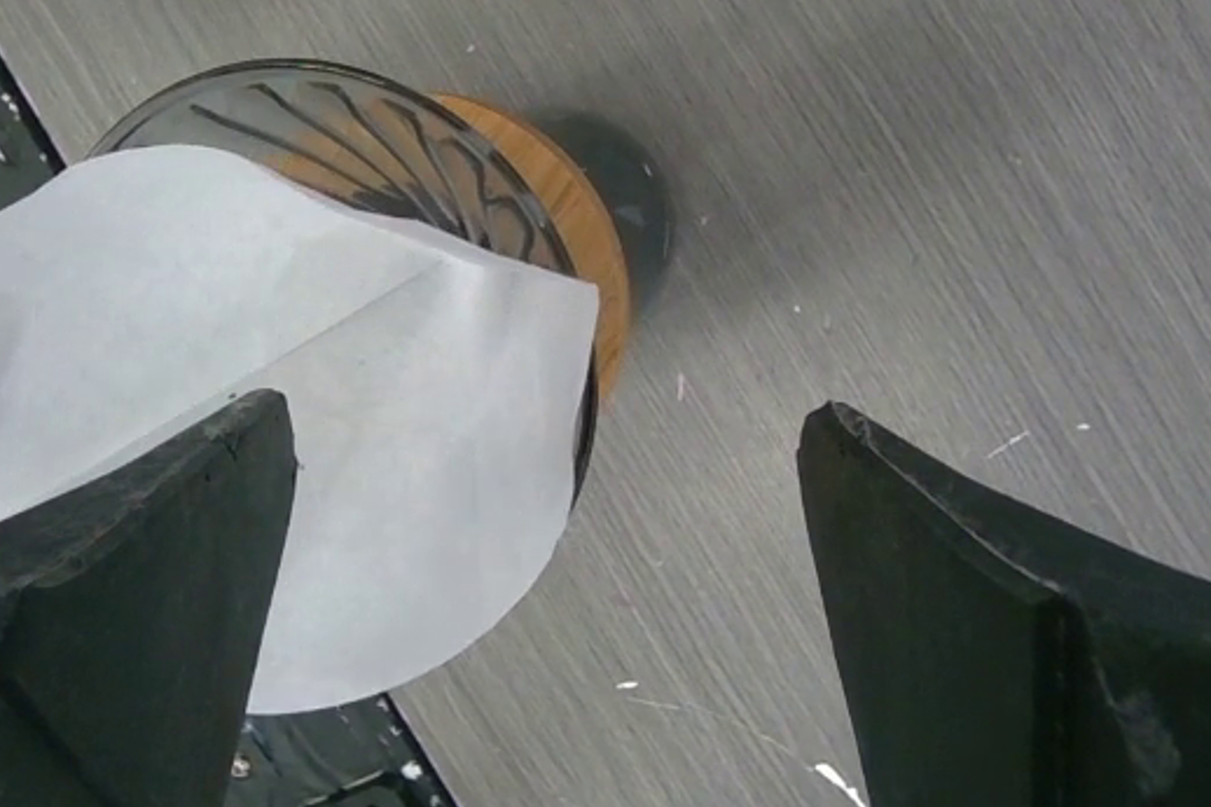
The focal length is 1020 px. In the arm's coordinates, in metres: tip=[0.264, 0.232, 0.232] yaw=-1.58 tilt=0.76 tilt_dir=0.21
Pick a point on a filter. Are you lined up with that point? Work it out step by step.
Filter: pixel (410, 450)
Where the gripper would land if it went straight down: (544, 420)
Offset right in the image ≈ -0.017 m
Offset up in the image ≈ -0.002 m
Image right, in the arm's axes = (cos(yaw), sin(yaw)) = (cos(-1.58), sin(-1.58)) = (-0.009, -1.000)
Image up, in the arm's axes = (-sin(yaw), cos(yaw)) = (1.000, -0.009)
Move = offset right · image right + offset up · image up = -0.017 · (-0.009, -1.000) + (-0.002) · (1.000, -0.009) = (-0.002, 0.017) m
New position = tip + move = (0.264, 0.232) + (-0.002, 0.017) = (0.262, 0.249) m
Length of the move = √((-0.002)² + 0.017²) = 0.017 m
Lined up (within 0.02 m)? 0.017 < 0.02, so yes
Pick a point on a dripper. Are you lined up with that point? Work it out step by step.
Dripper: pixel (333, 141)
Where the gripper would land if it went straight down: (544, 420)
Offset right in the image ≈ -0.044 m
Offset up in the image ≈ 0.042 m
Image right, in the arm's axes = (cos(yaw), sin(yaw)) = (cos(-1.58), sin(-1.58)) = (-0.009, -1.000)
Image up, in the arm's axes = (-sin(yaw), cos(yaw)) = (1.000, -0.009)
Move = offset right · image right + offset up · image up = -0.044 · (-0.009, -1.000) + 0.042 · (1.000, -0.009) = (0.042, 0.044) m
New position = tip + move = (0.264, 0.232) + (0.042, 0.044) = (0.306, 0.276) m
Length of the move = √(0.042² + 0.044²) = 0.061 m
Lined up (within 0.02 m)? 0.061 ≥ 0.02, so no
